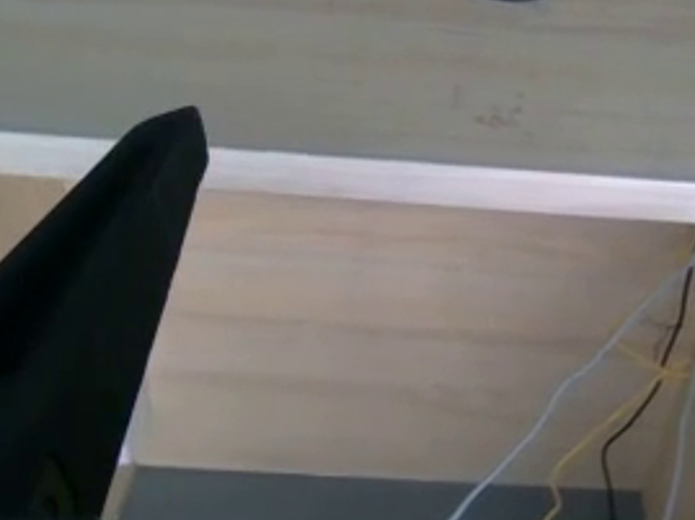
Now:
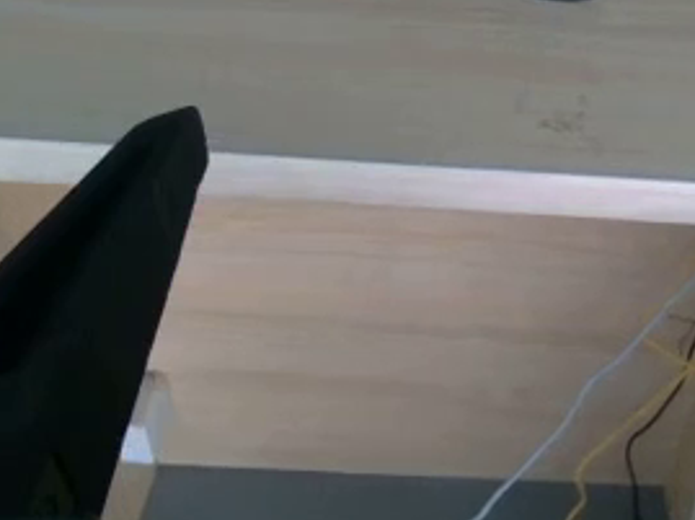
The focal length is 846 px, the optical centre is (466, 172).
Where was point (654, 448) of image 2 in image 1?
[630, 453]
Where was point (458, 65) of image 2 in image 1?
[401, 63]
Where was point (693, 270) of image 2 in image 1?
[667, 273]
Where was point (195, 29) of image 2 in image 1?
[144, 26]
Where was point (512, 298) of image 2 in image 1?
[487, 301]
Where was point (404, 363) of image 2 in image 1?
[380, 365]
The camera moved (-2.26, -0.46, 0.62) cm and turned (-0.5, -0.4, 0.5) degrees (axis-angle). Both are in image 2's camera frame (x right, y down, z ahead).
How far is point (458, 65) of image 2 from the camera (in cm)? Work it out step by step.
Match in image 1: (401, 63)
Lens distortion: small
With the camera's turn undone = (401, 63) rotated by (0.5, 0.4, -0.5) degrees = (406, 56)
Parallax in x = 406 - 458 = -52 px
Pixels from centre = 406 - 466 = -60 px
Depth = (focal length * move right - pixels from centre * move ahead) / parallax = (846 * (-2.26) - (-60) * 0.62) / (-52) = (-1911.96 - (-37.2)) / (-52) = -1874.76 / (-52) = 36.1 cm
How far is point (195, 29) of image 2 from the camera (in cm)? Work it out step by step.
Match in image 1: (144, 26)
Lens distortion: small
With the camera's turn undone = (144, 26) rotated by (0.5, 0.4, -0.5) degrees = (149, 22)
Parallax in x = 149 - 195 = -46 px
Pixels from centre = 149 - 466 = -317 px
Depth = (focal length * move right - pixels from centre * move ahead) / parallax = (846 * (-2.26) - (-317) * 0.62) / (-46) = (-1911.96 - (-196.54)) / (-46) = -1715.42 / (-46) = 37.3 cm
